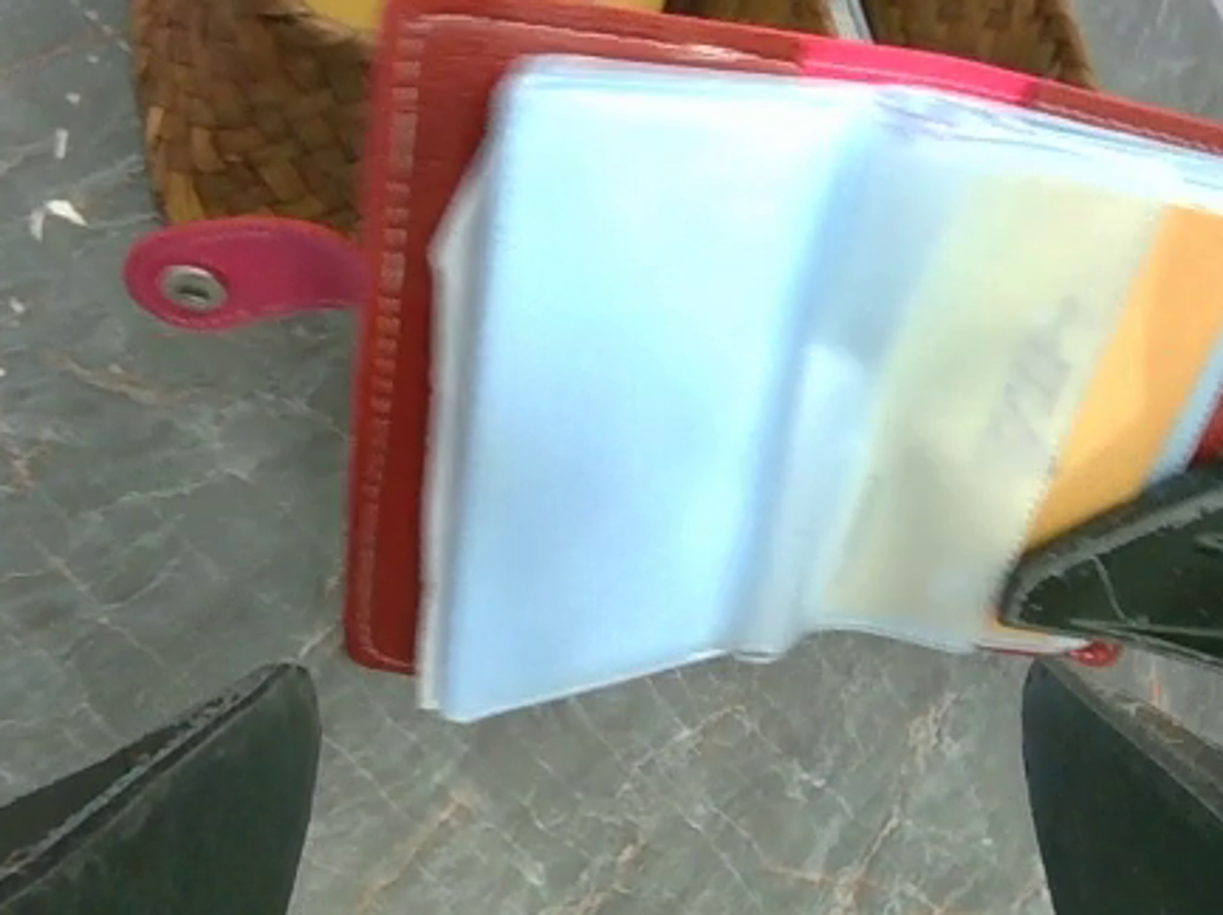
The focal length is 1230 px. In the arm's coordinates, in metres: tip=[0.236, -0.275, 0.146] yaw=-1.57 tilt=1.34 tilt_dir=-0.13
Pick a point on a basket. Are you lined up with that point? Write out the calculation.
Basket: at (252, 69)
Spot straight below the gripper: (348, 862)
Gap right in the image ≈ -0.053 m
Gap up in the image ≈ 0.136 m
Image right, in the arm's axes = (cos(yaw), sin(yaw)) = (cos(-1.57), sin(-1.57)) = (0.001, -1.000)
Image up, in the arm's axes = (-sin(yaw), cos(yaw)) = (1.000, 0.001)
Move = gap right × image right + gap up × image up = -0.053 × (0.001, -1.000) + 0.136 × (1.000, 0.001) = (0.136, 0.053) m
Goal = tip + move = (0.236, -0.275) + (0.136, 0.053) = (0.372, -0.222) m
Distance to move = √(0.136² + 0.053²) = 0.146 m
Lined up (within 0.02 m)? 0.146 ≥ 0.02, so no
